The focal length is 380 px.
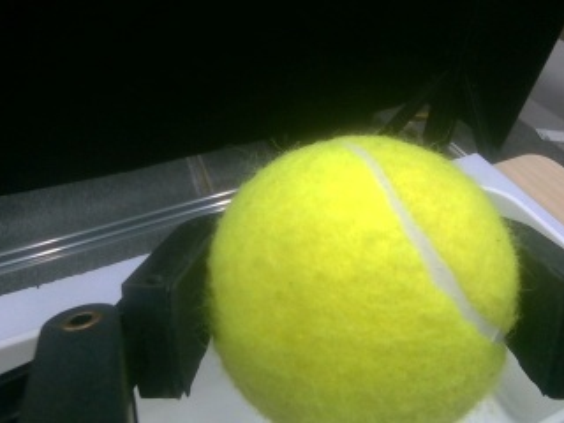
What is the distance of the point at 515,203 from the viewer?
6.95 inches

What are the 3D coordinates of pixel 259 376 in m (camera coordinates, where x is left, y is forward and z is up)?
(0.004, 0.070, -0.030)

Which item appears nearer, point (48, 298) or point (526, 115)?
point (48, 298)

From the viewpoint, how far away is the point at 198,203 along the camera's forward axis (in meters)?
1.25

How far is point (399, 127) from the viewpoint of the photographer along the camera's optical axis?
130.3 cm

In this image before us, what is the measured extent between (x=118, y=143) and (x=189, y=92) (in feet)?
0.80

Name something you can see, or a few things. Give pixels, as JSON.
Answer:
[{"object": "yellow ball", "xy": [363, 282]}]

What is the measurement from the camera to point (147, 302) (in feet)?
0.22

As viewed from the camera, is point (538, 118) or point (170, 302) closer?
point (170, 302)

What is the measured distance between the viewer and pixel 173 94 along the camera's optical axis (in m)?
1.04

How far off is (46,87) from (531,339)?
109.0cm

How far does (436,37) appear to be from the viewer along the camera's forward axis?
1.15 meters

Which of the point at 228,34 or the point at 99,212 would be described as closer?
the point at 228,34

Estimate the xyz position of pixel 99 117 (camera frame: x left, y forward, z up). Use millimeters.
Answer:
(465, 1025, 242)

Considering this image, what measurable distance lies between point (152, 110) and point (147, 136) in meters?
0.09

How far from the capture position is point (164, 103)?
1055mm

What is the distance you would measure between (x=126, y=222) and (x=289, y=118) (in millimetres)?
596

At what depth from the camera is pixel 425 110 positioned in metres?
1.54
